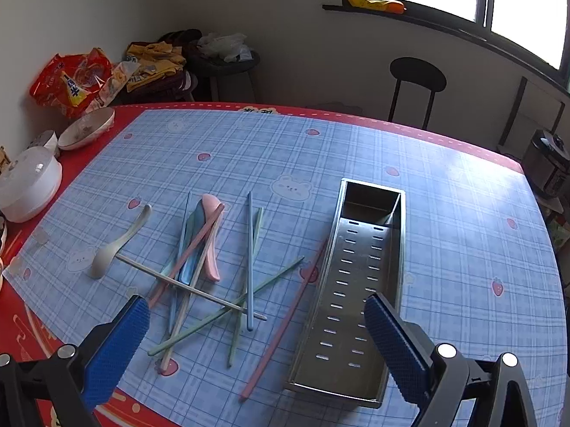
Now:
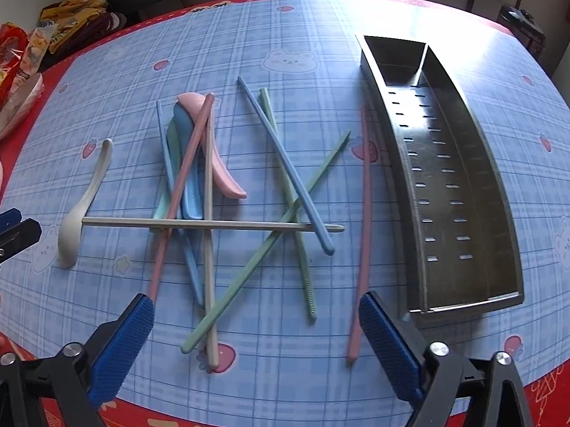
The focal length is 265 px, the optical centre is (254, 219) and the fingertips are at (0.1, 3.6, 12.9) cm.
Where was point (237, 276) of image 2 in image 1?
[195, 324]
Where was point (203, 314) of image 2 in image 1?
[167, 338]
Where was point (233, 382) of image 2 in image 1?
[170, 384]
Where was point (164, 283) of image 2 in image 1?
[153, 313]
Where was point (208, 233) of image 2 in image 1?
[188, 294]
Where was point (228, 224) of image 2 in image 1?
[201, 293]
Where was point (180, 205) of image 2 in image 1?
[179, 271]
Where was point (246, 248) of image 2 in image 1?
[208, 311]
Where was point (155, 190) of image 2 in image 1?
[168, 255]
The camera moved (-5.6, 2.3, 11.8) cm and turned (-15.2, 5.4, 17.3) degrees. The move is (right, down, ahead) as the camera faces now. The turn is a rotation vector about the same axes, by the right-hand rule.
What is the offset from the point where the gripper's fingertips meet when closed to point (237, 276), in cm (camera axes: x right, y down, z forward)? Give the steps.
Same point in image 1: (195, 324)
Lens distortion: small
Without the rotation = (195, 324) rotated by (15.2, -5.4, -17.3) degrees = (196, 266)
Parallax in x = 196 - 237 = -41 px
Pixels from centre = 196 - 254 = -58 px
Depth = (focal length × move right - pixels from centre × move ahead) / parallax = (265 × (-5.6) - (-58) × 11.8) / (-41) = (-1484 - (-684.4)) / (-41) = -799.6 / (-41) = 19.5 cm
Right of the camera = (x - centre x) × depth / focal length = (237 - 254) × 19.5 / 265 = -1.3 cm
Down from the camera = (y - centre y) × depth / focal length = (276 - 219) × 19.5 / 265 = 4.2 cm
Offset = (right, down, depth) - fingertips = (-1.3, 4.2, 19.5) - (0.1, 3.6, 12.9) = (-1.4, 0.6, 6.6) cm
Would closing now pinch that exact spot? no
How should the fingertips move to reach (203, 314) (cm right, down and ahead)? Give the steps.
Same point in image 1: (167, 338)
Lens distortion: too large to triangulate
Depth by eye ≈ 18.8 cm
Right of the camera ≈ -3.9 cm
Down from the camera ≈ 7.1 cm
Offset = (right, down, depth) - fingertips = (-3.9, 7.1, 18.8) - (0.1, 3.6, 12.9) = (-4.0, 3.5, 5.9) cm
Would closing now pinch that exact spot? no
